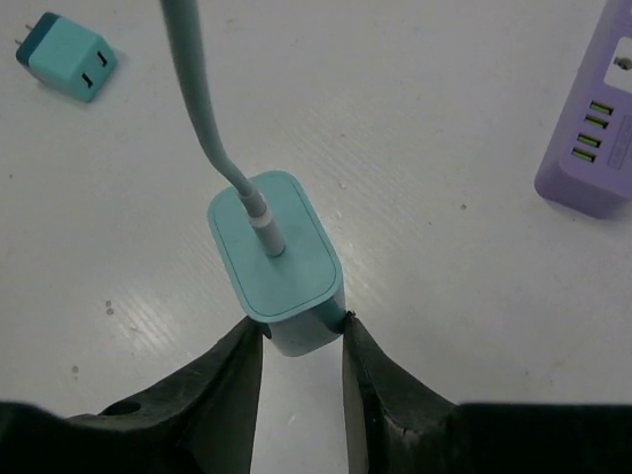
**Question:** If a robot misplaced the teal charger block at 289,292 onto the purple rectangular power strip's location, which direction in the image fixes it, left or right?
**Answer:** left

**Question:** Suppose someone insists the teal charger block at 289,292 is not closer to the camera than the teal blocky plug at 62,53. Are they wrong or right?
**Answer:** wrong

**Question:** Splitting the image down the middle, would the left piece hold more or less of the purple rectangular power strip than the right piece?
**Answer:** less

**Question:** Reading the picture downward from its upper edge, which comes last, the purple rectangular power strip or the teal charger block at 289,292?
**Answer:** the teal charger block

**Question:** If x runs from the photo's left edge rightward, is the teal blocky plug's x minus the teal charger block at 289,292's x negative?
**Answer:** yes

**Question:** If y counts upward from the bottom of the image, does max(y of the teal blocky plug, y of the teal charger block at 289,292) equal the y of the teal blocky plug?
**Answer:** yes

